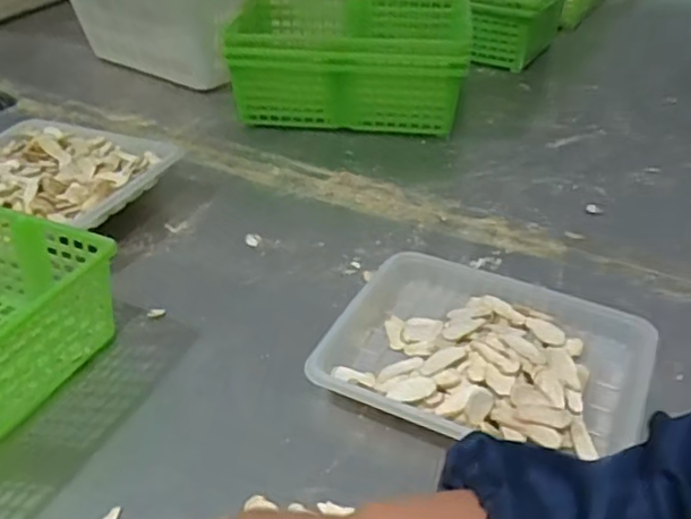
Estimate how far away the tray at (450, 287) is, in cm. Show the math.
Endpoints: (325, 333), (645, 422)
Actual span ≈ 29.1 cm
Span in pixels = √((645 − 325)² + (422 − 333)²) = 332 px
Focal length ≈ 680 px
Distance from the camera = focal length × actual span ÷ span in pixels = 680 × 29.1 ÷ 332 = 59.6 cm
